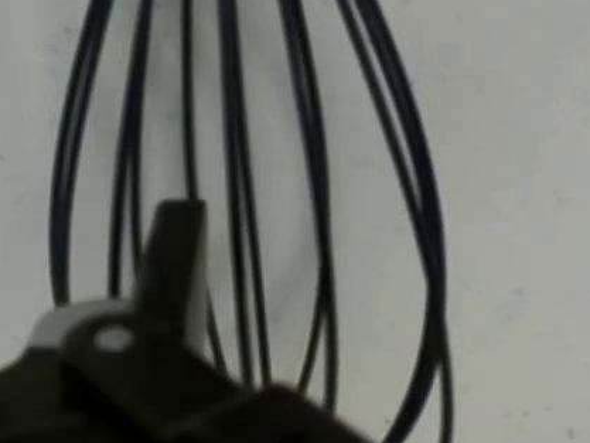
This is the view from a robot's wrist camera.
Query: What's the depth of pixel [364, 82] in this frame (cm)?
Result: approximately 19.2 cm
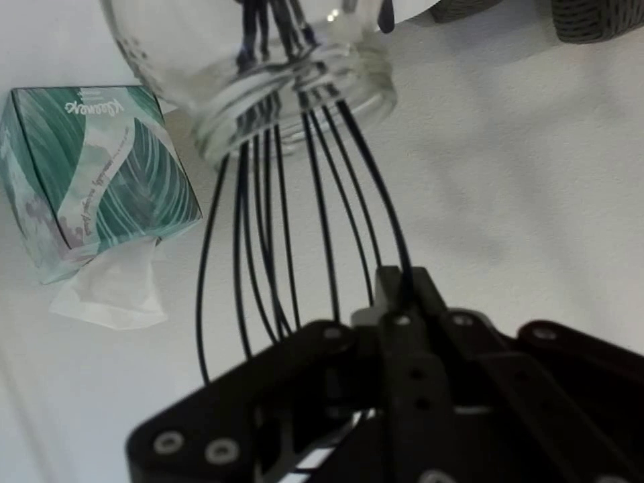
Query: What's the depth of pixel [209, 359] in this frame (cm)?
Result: approximately 72.0 cm
